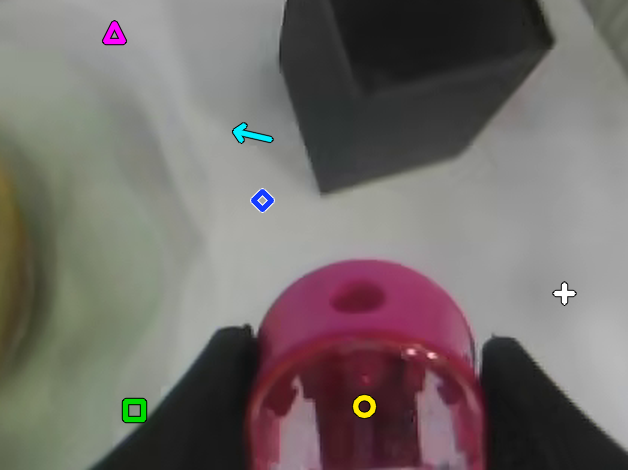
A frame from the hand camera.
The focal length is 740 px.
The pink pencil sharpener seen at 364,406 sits 11 centimetres from the camera.
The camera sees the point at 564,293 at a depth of 34 centimetres.
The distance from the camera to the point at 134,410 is 31 centimetres.
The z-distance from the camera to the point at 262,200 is 33 centimetres.
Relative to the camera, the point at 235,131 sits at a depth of 34 centimetres.
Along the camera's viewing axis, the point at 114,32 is 34 centimetres out.
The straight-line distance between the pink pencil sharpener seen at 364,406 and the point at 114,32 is 28 centimetres.
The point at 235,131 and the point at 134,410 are 13 centimetres apart.
